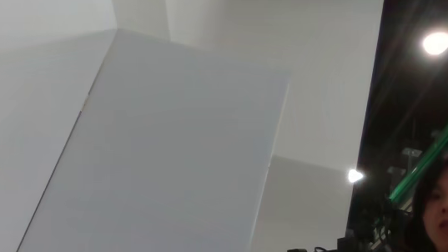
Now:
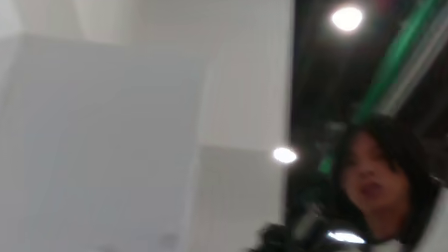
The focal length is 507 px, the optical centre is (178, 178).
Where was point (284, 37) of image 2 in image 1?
[367, 57]
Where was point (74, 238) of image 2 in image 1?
[143, 229]
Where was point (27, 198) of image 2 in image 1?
[105, 186]
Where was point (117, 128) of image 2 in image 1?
[194, 131]
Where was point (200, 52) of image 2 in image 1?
[279, 63]
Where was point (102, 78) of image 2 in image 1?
[186, 81]
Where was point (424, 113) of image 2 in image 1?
out of view
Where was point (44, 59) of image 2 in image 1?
[135, 58]
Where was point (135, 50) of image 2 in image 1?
[221, 57]
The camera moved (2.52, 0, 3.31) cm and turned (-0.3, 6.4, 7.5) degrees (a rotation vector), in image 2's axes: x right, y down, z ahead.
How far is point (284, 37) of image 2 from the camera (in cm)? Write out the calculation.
Match in image 1: (367, 57)
Lens distortion: small
Corrected for the turn = (367, 57) rotated by (0.3, -6.4, -7.5) degrees = (288, 39)
Shift in x = 288 - 284 = 4 px, too small to triangulate
Estimated depth ≈ 253.7 cm
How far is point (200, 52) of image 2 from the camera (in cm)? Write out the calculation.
Match in image 1: (279, 63)
Lens distortion: small
Corrected for the turn = (279, 63) rotated by (0.3, -6.4, -7.5) degrees = (206, 53)
Shift in x = 206 - 200 = 6 px, too small to triangulate
Estimated depth ≈ 246.5 cm
